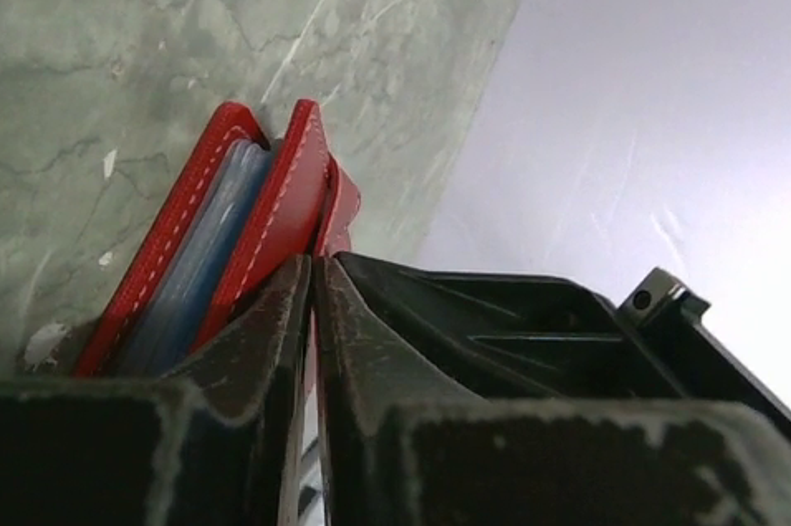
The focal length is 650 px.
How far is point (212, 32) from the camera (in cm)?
10.8
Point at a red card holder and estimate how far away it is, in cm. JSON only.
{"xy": [230, 123], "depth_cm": 12.3}
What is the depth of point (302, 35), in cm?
14.4
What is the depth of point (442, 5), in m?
0.274
